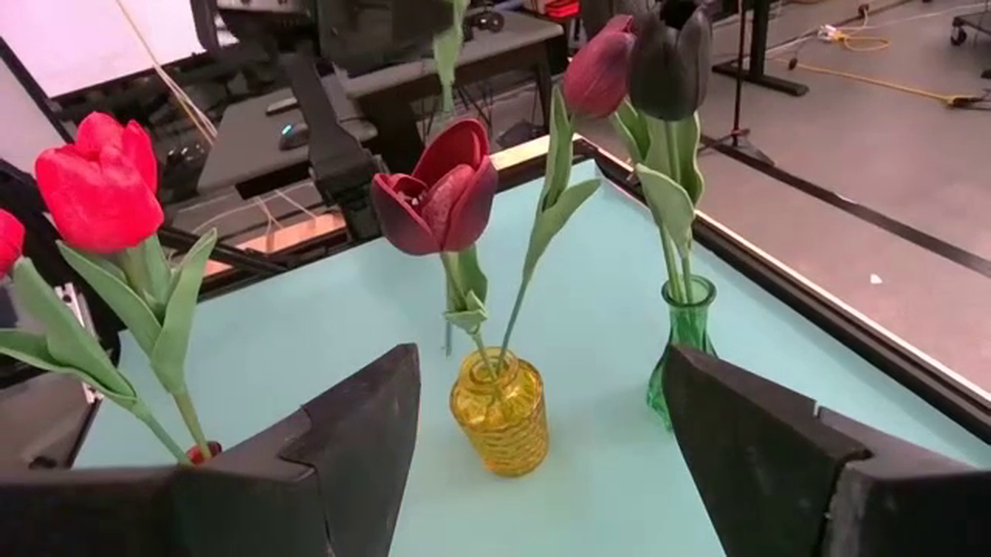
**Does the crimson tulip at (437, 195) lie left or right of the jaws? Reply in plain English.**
In the photo, the crimson tulip at (437, 195) is found to the left of the gripper.

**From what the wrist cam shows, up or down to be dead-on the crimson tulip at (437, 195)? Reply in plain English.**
Per the wrist feed, pointing the jaws at the crimson tulip at (437, 195) needs a move up.

